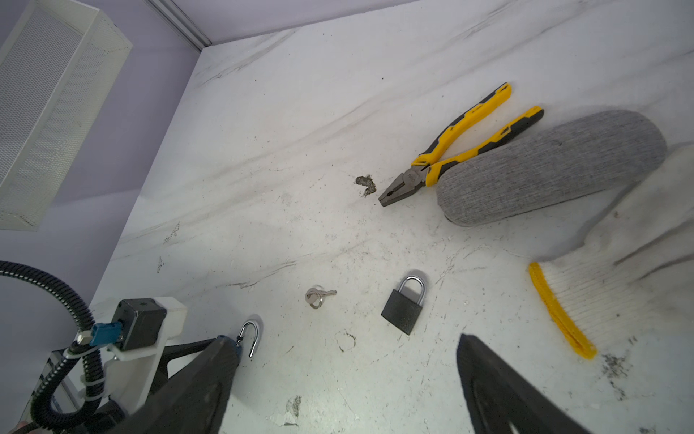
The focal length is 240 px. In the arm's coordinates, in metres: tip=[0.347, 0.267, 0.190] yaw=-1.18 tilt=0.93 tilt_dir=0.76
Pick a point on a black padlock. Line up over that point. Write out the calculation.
Black padlock: at (401, 311)
Spot straight below the gripper: (414, 327)
Error right in the image ≈ -0.010 m
Error up in the image ≈ 0.014 m
Image right, in the arm's axes = (cos(yaw), sin(yaw)) = (cos(-1.18), sin(-1.18)) = (0.381, -0.925)
Image up, in the arm's axes = (-sin(yaw), cos(yaw)) = (0.925, 0.381)
Move = error right × image right + error up × image up = -0.010 × (0.381, -0.925) + 0.014 × (0.925, 0.381) = (0.009, 0.015) m
Target = tip + move = (0.347, 0.267) + (0.009, 0.015) = (0.356, 0.282) m
Length of the move = √(0.009² + 0.015²) = 0.017 m
Lined up before moving (within 0.02 m)? 0.017 < 0.02, so yes
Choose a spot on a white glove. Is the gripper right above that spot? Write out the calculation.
White glove: at (613, 290)
Spot straight below the gripper: (414, 327)
Error right in the image ≈ 0.149 m
Error up in the image ≈ 0.026 m
Image right, in the arm's axes = (cos(yaw), sin(yaw)) = (cos(-1.18), sin(-1.18)) = (0.381, -0.925)
Image up, in the arm's axes = (-sin(yaw), cos(yaw)) = (0.925, 0.381)
Move = error right × image right + error up × image up = 0.149 × (0.381, -0.925) + 0.026 × (0.925, 0.381) = (0.081, -0.128) m
Target = tip + move = (0.347, 0.267) + (0.081, -0.128) = (0.428, 0.139) m
Length of the move = √(0.081² + (-0.128)²) = 0.151 m
Lined up (within 0.02 m)? 0.151 ≥ 0.02, so no
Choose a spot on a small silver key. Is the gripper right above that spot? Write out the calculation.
Small silver key: at (314, 294)
Spot straight below the gripper: (414, 327)
Error right in the image ≈ -0.112 m
Error up in the image ≈ 0.031 m
Image right, in the arm's axes = (cos(yaw), sin(yaw)) = (cos(-1.18), sin(-1.18)) = (0.381, -0.925)
Image up, in the arm's axes = (-sin(yaw), cos(yaw)) = (0.925, 0.381)
Move = error right × image right + error up × image up = -0.112 × (0.381, -0.925) + 0.031 × (0.925, 0.381) = (-0.014, 0.115) m
Target = tip + move = (0.347, 0.267) + (-0.014, 0.115) = (0.333, 0.382) m
Length of the move = √((-0.014)² + 0.115²) = 0.116 m
Lined up (within 0.02 m)? 0.116 ≥ 0.02, so no
